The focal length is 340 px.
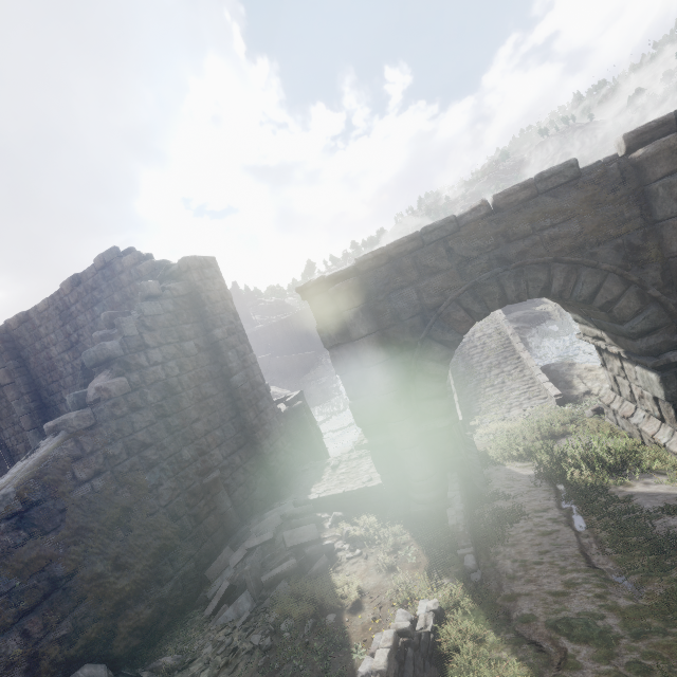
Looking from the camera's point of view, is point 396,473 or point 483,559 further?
point 396,473

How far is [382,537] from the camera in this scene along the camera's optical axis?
22.5 ft

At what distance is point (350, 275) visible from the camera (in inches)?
281

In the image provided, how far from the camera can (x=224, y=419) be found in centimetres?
935

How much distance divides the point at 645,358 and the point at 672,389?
0.72 metres

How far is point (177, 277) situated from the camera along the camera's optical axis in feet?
32.1

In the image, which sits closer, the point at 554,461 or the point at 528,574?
the point at 528,574

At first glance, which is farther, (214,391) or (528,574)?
(214,391)

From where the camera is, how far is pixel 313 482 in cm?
970

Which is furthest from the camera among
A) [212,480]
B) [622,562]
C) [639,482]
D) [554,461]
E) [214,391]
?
[214,391]

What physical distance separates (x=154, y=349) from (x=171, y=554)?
14.6ft

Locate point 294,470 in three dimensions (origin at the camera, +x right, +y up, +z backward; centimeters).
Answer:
(-138, -414, -1063)

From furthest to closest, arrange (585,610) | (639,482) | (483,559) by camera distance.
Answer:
1. (639,482)
2. (483,559)
3. (585,610)

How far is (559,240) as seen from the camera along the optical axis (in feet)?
20.0

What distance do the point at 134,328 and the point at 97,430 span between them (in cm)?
240

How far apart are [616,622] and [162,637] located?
705 cm

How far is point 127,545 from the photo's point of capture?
6254 mm

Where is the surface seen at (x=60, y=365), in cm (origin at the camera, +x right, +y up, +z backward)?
(-1046, -102, -1275)

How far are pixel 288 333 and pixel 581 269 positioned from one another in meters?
47.8

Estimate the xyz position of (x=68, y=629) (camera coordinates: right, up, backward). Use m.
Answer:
(-4.15, -4.47, -5.20)

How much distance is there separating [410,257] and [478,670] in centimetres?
598

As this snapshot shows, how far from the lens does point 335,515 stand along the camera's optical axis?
7793 mm

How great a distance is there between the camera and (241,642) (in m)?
5.35
